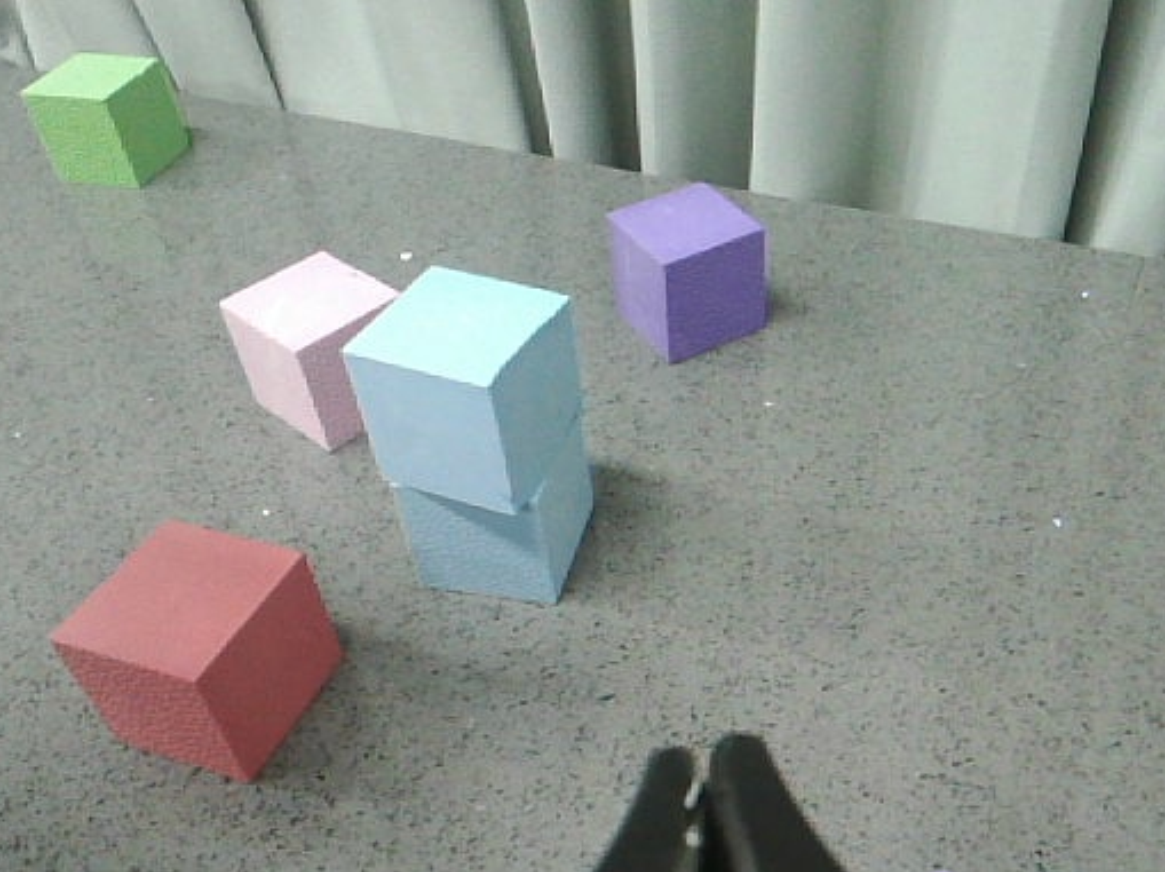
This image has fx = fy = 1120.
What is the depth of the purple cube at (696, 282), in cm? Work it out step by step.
Physical size ~ 8.0 cm
Edges: (666, 195), (717, 344)
Size in the image = sqrt((717 - 666)**2 + (344 - 195)**2) = 157 px
Distance = focal length * physical size / size in the image = 1120 * 8.0 / 157 = 57.1 cm
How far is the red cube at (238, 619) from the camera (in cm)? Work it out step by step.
Physical size ~ 9.4 cm
Edges: (122, 737), (303, 555)
Size in the image = sqrt((303 - 122)**2 + (737 - 555)**2) = 257 px
Distance = focal length * physical size / size in the image = 1120 * 9.4 / 257 = 41.0 cm
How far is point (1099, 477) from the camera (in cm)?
51.2
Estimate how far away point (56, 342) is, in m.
0.614
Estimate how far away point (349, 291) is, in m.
0.533
